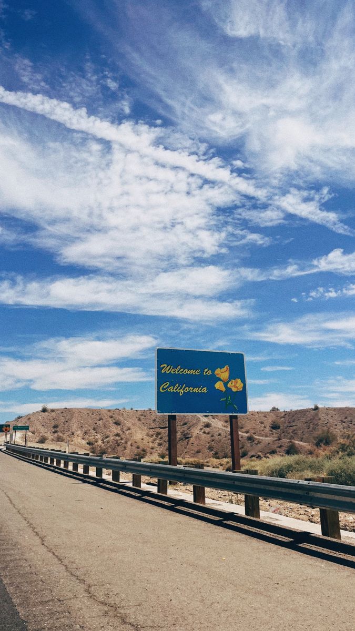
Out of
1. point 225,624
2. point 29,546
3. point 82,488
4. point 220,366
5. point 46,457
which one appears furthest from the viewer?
point 46,457

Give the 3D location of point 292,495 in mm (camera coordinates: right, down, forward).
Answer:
(1862, 2904, 7520)

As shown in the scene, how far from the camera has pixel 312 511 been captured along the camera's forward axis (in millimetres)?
11586

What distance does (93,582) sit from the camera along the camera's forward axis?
505cm

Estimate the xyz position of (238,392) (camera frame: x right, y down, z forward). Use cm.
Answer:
(285, 360, 2170)

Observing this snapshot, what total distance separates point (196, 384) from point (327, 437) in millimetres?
39777

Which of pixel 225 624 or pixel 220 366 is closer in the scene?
pixel 225 624

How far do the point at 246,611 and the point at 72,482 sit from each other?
12.8 m

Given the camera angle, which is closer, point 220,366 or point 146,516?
point 146,516

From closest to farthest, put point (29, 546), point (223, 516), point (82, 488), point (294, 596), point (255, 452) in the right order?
point (294, 596) < point (29, 546) < point (223, 516) < point (82, 488) < point (255, 452)

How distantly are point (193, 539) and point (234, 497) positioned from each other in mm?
6925

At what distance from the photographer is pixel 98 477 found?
54.8 ft

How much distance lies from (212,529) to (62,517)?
10.1 feet

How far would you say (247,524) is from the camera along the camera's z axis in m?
8.38

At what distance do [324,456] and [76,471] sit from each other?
58.2 feet

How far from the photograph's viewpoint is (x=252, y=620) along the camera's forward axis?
402 centimetres

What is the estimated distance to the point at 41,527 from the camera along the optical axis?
8211 mm

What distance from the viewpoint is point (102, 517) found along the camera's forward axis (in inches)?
358

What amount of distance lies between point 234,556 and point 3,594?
297 centimetres

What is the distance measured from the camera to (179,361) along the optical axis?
2120cm

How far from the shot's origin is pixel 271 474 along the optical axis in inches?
856

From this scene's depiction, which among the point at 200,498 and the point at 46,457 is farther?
the point at 46,457

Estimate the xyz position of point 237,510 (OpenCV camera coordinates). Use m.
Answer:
(1.29, 4.15, 9.90)
